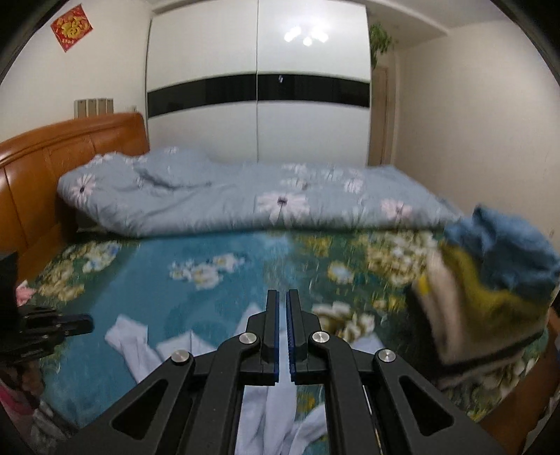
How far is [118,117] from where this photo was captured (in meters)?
0.997

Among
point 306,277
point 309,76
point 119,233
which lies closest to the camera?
point 306,277

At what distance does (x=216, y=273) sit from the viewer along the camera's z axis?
568mm

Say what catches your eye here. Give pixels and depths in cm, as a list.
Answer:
- grey-blue floral quilt (244, 195): 85.9 cm
- wardrobe (259, 88): 147.0 cm

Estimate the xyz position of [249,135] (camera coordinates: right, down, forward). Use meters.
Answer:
(-0.260, -0.917, 1.688)

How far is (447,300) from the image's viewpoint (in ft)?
0.790

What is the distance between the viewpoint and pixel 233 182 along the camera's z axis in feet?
3.376

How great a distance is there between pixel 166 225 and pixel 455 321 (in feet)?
2.825

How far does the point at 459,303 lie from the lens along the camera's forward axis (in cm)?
22.4

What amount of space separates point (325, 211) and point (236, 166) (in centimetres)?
97.6

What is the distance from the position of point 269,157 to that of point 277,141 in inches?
6.16

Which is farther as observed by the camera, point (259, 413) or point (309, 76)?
point (309, 76)

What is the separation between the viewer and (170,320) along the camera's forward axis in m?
0.420

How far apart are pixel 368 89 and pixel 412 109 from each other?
140.2 cm

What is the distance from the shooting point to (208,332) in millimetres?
398

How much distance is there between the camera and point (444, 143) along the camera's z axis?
1745 mm

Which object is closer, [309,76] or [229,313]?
[229,313]

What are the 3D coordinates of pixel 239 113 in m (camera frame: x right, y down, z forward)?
(-0.343, -1.088, 1.582)
